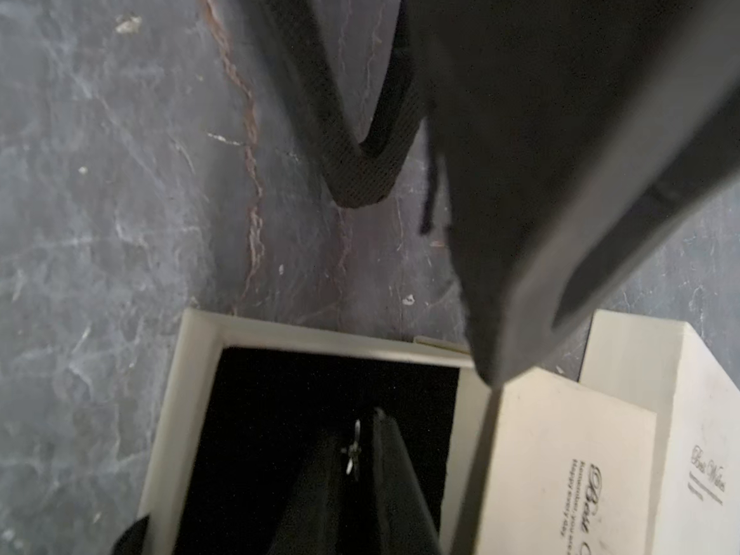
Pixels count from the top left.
Q: Which way should the end effector shift to line up with the open drawer at (x=181, y=411), left or right?
A: left
Q: Which direction along the image's vertical axis must the gripper shift to point at the open drawer at (x=181, y=411)?
A: up
